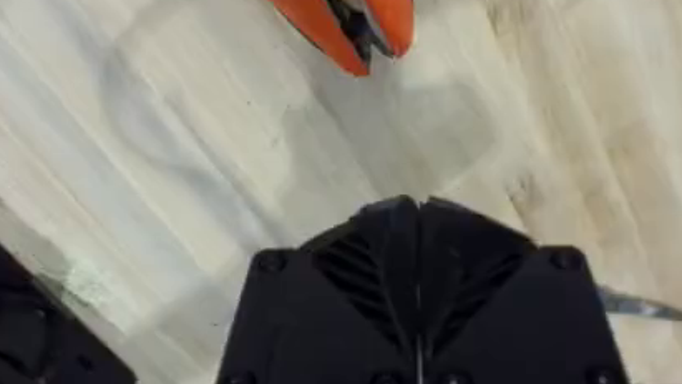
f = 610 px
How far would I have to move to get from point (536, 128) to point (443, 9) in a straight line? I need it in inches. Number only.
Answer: 4.9
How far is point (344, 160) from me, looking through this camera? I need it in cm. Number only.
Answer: 46.4
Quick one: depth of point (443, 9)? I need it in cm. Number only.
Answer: 42.4
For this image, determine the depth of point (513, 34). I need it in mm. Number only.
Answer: 437
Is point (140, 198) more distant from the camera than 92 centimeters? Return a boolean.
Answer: false
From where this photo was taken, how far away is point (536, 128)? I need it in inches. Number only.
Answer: 18.6
